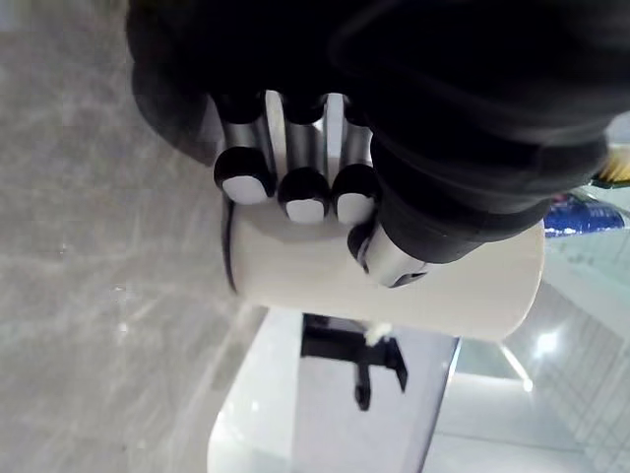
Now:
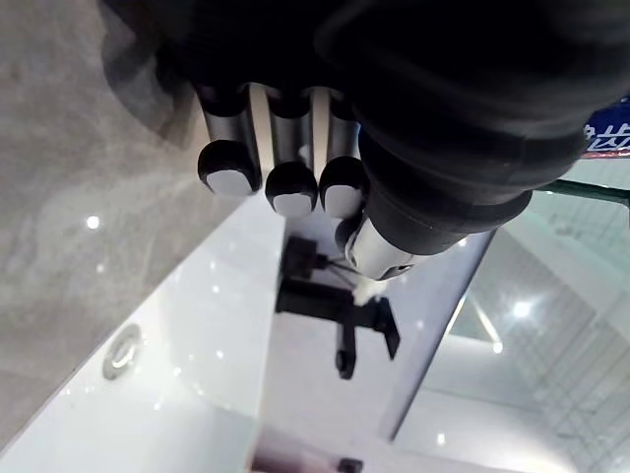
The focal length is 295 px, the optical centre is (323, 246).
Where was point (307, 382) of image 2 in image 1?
[331, 424]
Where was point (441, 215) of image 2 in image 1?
on the gripper
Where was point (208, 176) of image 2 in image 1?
on the gripper
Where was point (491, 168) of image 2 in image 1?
on the gripper
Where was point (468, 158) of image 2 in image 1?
on the gripper
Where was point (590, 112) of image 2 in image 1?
on the gripper
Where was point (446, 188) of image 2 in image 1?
on the gripper
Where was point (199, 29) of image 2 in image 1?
on the gripper
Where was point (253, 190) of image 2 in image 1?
on the gripper
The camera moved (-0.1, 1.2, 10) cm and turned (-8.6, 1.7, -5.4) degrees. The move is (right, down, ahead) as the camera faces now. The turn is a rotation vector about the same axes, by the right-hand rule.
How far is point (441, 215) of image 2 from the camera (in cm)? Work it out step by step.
Match in image 1: it moves with the camera, so can't triangulate
Depth by eye ≈ 6.7 cm
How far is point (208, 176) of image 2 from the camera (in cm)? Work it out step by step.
Match in image 1: it moves with the camera, so can't triangulate
Depth by eye ≈ 9.3 cm
